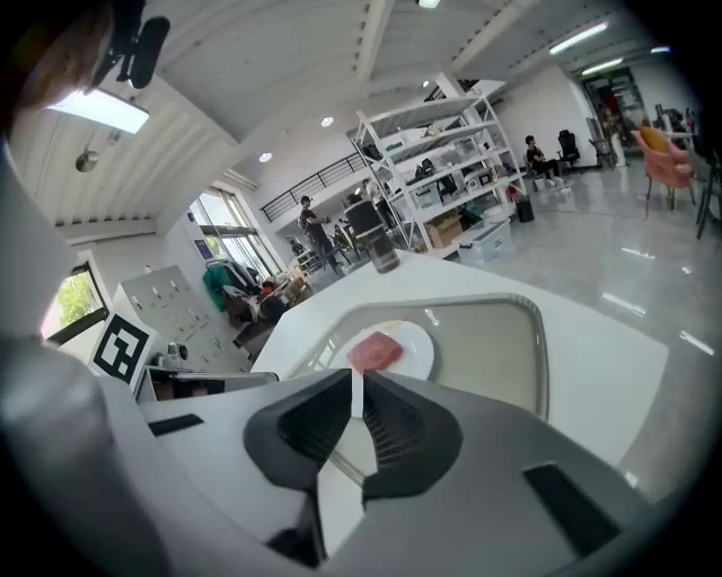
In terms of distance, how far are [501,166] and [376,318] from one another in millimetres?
3103

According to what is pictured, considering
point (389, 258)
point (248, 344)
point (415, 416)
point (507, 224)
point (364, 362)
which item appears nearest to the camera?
point (415, 416)

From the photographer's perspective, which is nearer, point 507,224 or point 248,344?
point 507,224

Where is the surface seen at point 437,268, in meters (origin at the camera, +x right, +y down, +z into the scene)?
(0.182, -0.043, 0.380)

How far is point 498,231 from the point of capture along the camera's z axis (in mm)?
1481

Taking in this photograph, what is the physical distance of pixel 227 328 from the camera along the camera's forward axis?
246.1cm

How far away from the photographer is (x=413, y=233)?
215.4 centimetres

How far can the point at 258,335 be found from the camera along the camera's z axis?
2566 mm

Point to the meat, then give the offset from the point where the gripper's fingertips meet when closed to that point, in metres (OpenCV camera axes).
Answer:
[376,351], offset (0.028, 0.030, 0.106)

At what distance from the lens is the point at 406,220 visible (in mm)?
2097

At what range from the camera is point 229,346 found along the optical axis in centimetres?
194.0

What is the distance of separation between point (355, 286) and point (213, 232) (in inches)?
194.37

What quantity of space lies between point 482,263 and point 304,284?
138.20 inches

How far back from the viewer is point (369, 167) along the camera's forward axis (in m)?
2.003

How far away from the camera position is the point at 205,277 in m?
2.419

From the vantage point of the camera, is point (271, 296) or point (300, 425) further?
point (271, 296)

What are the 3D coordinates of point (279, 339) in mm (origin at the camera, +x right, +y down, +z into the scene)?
(-264, 174, 514)

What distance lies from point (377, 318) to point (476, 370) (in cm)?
20.5
